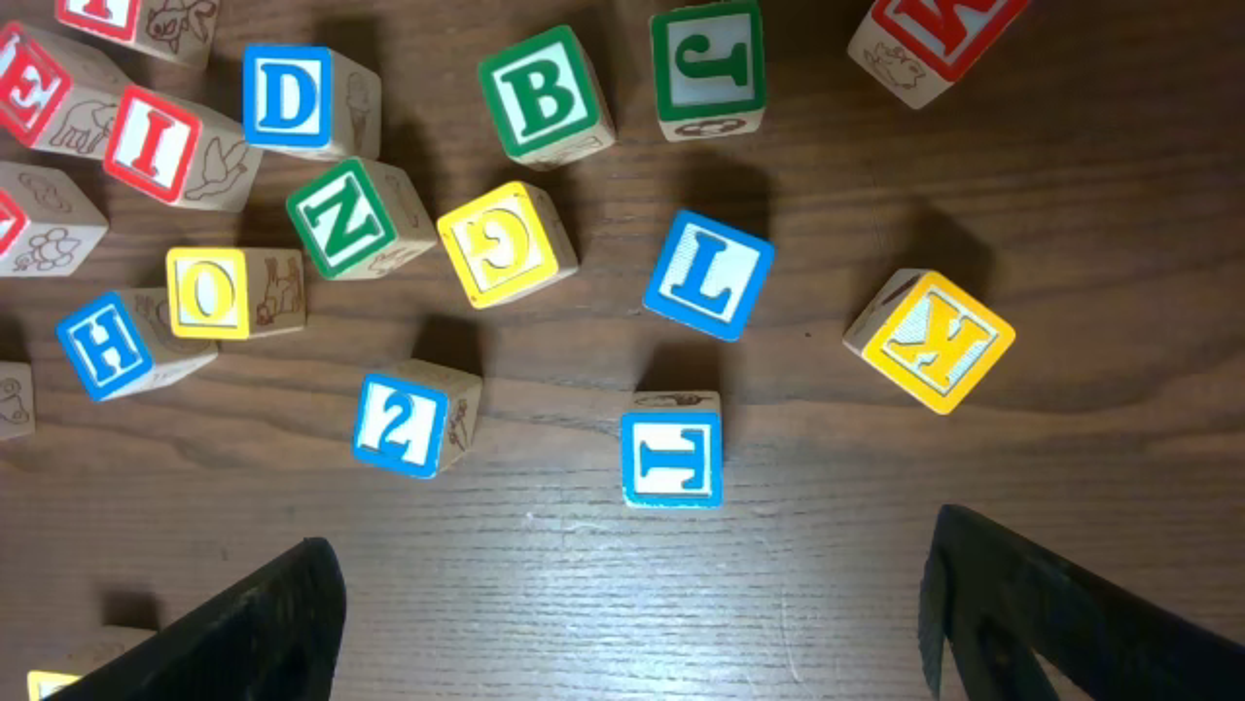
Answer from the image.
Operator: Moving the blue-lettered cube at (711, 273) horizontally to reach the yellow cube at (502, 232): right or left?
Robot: Left.
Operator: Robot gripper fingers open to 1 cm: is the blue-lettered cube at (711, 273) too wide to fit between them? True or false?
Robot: True.
